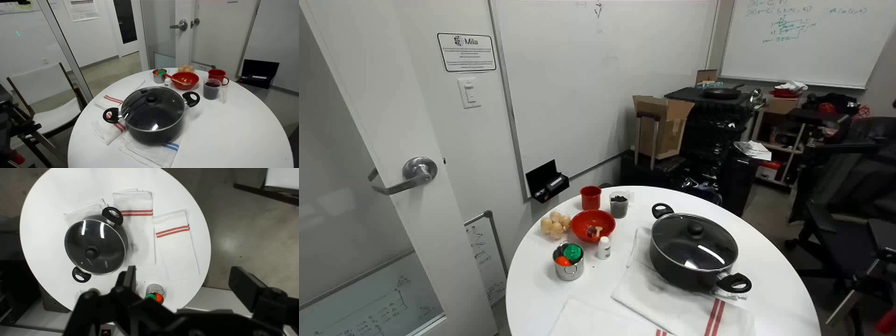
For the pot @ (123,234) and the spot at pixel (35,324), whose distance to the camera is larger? The spot at pixel (35,324), it's more distant.
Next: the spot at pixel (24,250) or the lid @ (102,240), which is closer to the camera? The lid @ (102,240) sits closer.
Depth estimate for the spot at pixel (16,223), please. 117.1 cm from the camera.
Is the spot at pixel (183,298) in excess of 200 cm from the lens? no
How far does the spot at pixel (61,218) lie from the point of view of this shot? Maybe 74.5 cm.
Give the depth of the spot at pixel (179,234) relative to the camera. It's roughly 73.9 cm from the lens.
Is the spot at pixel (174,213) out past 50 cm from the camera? yes
